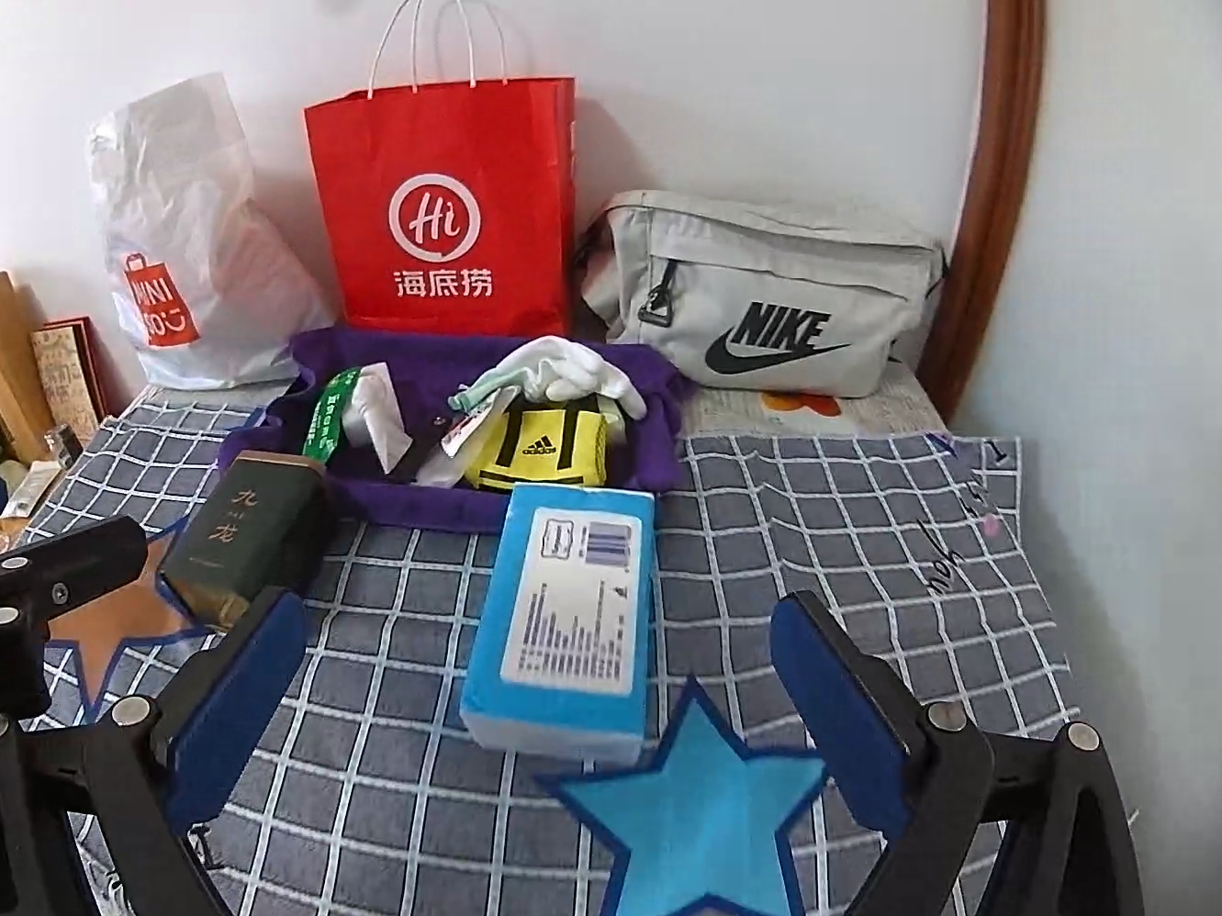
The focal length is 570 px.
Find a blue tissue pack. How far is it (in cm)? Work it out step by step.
Location: (575, 598)
Opposite edges: (480, 614), (653, 631)
Apparent size = sqrt((653 - 480)**2 + (631 - 614)**2) = 174 px
Real size ~ 9.1 cm
Depth = focal length * real size / apparent size = 570 * 9.1 / 174 = 29.8 cm
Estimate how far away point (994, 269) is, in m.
0.49
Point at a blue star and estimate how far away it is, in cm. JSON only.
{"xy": [699, 819], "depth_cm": 23.6}
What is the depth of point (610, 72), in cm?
48.3
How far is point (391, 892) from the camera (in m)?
0.21
